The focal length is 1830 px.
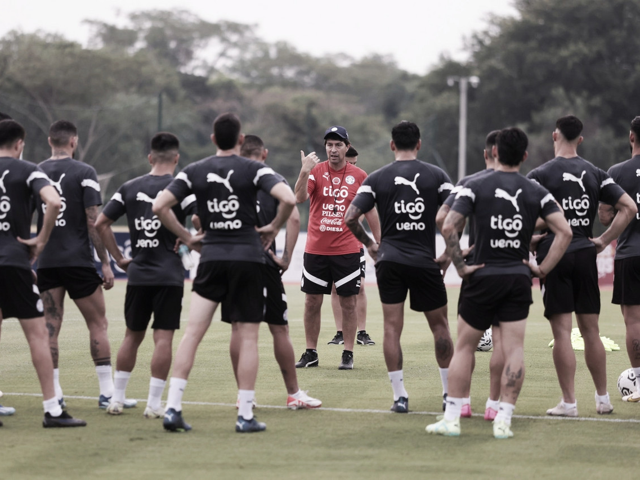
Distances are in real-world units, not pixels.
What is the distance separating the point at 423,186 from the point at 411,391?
8.95 ft

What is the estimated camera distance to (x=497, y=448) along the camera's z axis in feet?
38.6

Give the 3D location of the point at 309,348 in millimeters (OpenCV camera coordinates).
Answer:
(-110, 1120, 18829)

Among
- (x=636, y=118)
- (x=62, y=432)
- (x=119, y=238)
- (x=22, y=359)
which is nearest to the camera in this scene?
(x=62, y=432)

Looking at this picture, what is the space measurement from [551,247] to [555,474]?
241 cm

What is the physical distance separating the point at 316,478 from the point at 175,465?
948mm

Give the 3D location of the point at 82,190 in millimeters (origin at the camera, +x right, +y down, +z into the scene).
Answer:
(-1823, -380, 14022)

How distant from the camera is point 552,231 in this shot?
13159mm

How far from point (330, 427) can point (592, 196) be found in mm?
2773

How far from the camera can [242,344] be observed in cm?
1275

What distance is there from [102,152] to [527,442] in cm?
5857

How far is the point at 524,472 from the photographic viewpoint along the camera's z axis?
10.7 meters

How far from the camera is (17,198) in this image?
12.7 metres

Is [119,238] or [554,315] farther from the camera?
[119,238]

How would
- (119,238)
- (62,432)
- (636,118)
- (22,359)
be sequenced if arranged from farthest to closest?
(119,238) → (22,359) → (636,118) → (62,432)

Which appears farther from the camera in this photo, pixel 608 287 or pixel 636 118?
pixel 608 287

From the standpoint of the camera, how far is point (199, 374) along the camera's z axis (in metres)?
17.6

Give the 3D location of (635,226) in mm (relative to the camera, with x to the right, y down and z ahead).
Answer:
(2642, -113, 15273)

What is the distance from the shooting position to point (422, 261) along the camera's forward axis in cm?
1389

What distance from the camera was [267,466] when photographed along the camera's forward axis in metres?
10.8

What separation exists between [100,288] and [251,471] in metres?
3.95

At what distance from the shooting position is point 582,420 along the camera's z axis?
13681 mm

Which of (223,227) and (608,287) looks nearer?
(223,227)
